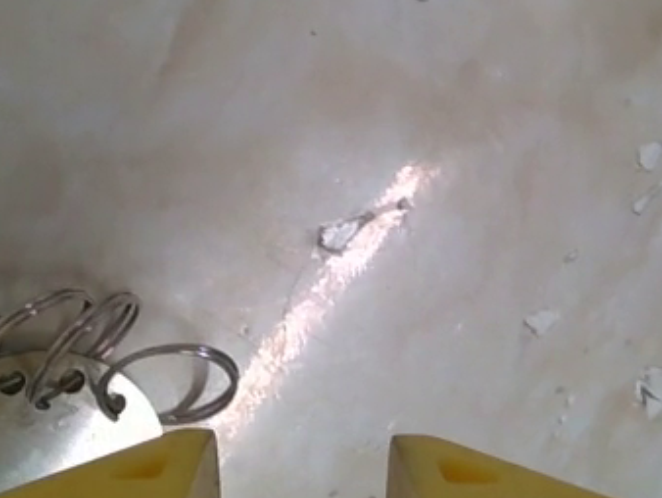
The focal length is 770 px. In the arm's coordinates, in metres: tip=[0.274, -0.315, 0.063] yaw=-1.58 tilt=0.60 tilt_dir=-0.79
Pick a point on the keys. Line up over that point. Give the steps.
Keys: at (47, 414)
Going straight down, the gripper lands at: (187, 371)
Gap right in the picture ≈ -0.024 m
Gap up in the picture ≈ -0.004 m
Picture right, in the arm's axes = (cos(yaw), sin(yaw)) = (cos(-1.58), sin(-1.58)) = (-0.009, -1.000)
Picture up, in the arm's axes = (-sin(yaw), cos(yaw)) = (1.000, -0.009)
Move = gap right × picture right + gap up × picture up = -0.024 × (-0.009, -1.000) + (-0.004) × (1.000, -0.009) = (-0.004, 0.024) m
Target = tip + move = (0.274, -0.315) + (-0.004, 0.024) = (0.270, -0.291) m
Length of the move = √((-0.004)² + 0.024²) = 0.024 m
Lined up to begin with (within 0.02 m)? 0.024 ≥ 0.02, so no
